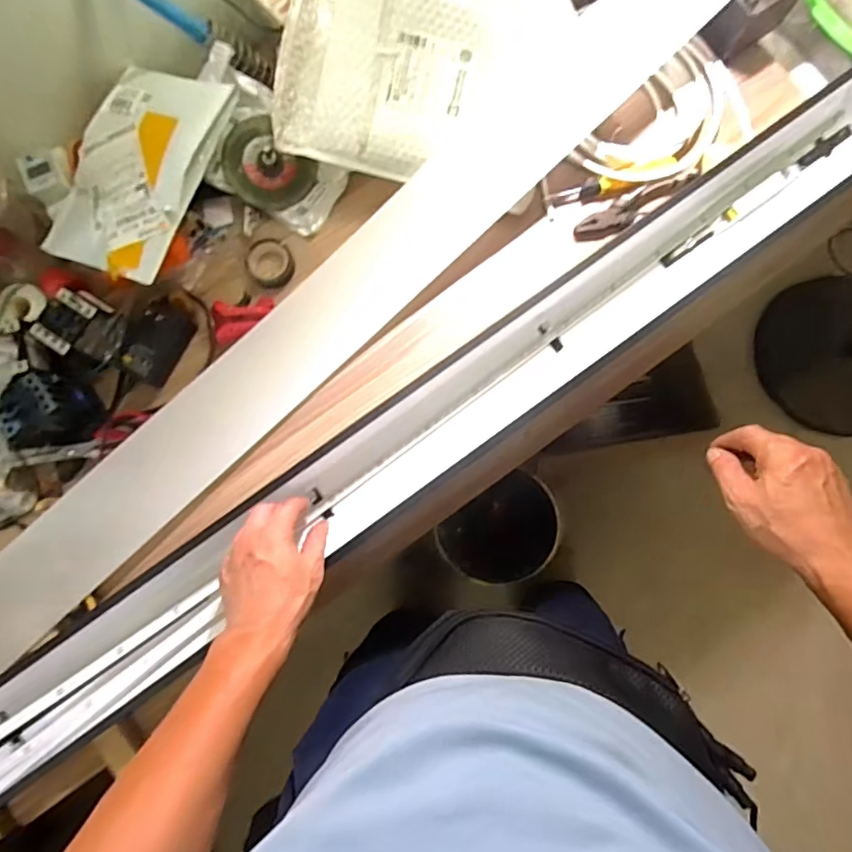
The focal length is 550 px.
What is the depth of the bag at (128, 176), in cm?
59.1
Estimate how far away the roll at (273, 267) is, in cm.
63.9
